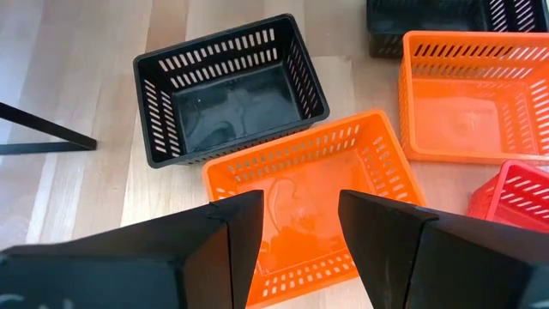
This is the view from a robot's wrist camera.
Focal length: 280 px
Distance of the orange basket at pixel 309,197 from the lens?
Approximately 0.273 m
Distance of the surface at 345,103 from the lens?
Approximately 0.296 m
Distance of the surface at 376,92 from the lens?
Approximately 0.297 m
